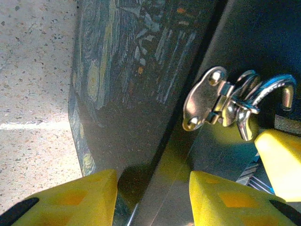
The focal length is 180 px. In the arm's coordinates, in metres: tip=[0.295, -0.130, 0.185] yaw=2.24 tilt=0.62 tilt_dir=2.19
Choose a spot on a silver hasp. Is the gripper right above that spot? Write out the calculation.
Silver hasp: at (207, 101)
Going straight down, the gripper lands at: (152, 180)
Offset right in the picture ≈ 0.015 m
Offset up in the picture ≈ 0.046 m
Picture right, in the arm's axes = (cos(yaw), sin(yaw)) = (cos(2.24), sin(2.24)) = (-0.620, 0.784)
Picture up, in the arm's axes = (-sin(yaw), cos(yaw)) = (-0.784, -0.620)
Move = offset right × picture right + offset up × picture up = 0.015 × (-0.620, 0.784) + 0.046 × (-0.784, -0.620) = (-0.045, -0.017) m
Target = tip + move = (0.295, -0.130) + (-0.045, -0.017) = (0.250, -0.147) m
Distance to move = √((-0.045)² + (-0.017)²) = 0.048 m
Lined up (within 0.02 m)? 0.048 ≥ 0.02, so no
